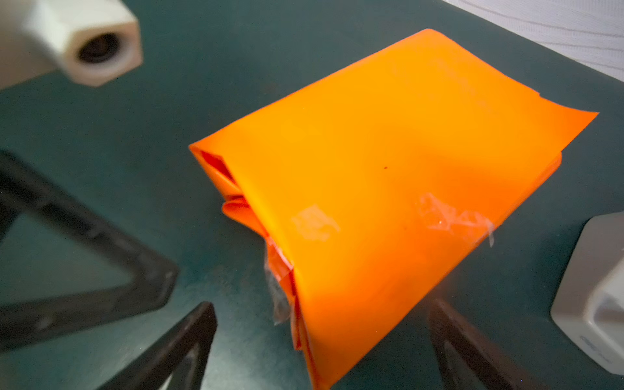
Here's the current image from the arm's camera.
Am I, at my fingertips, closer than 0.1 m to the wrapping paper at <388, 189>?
Yes
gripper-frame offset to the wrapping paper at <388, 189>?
Right by 0.044 m, up by 0.028 m, forward by 0.058 m
